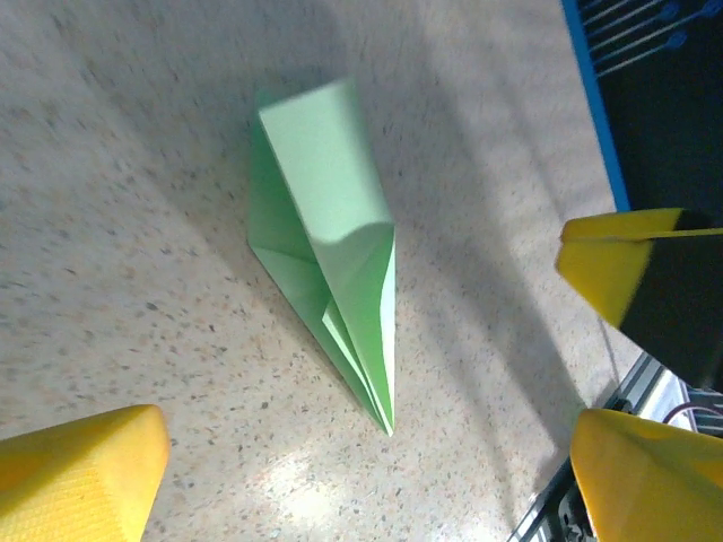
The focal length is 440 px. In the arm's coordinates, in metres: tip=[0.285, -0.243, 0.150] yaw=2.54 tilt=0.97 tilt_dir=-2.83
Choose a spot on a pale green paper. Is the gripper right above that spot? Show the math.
Pale green paper: pixel (320, 219)
Going straight down, the gripper lands at: (164, 400)
Offset right in the image ~ 0.057 m
Offset up in the image ~ 0.089 m
Image right, in the arm's axes = (cos(yaw), sin(yaw)) = (cos(2.54), sin(2.54)) = (-0.824, 0.566)
Image up, in the arm's axes = (-sin(yaw), cos(yaw)) = (-0.566, -0.824)
Move = offset right * image right + offset up * image up = 0.057 * (-0.824, 0.566) + 0.089 * (-0.566, -0.824) = (-0.097, -0.041) m
Target = tip + move = (0.285, -0.243) + (-0.097, -0.041) = (0.188, -0.284) m
Length of the move = sqrt((-0.097)**2 + (-0.041)**2) = 0.105 m
Lined up (within 0.02 m)? 0.105 >= 0.02, so no
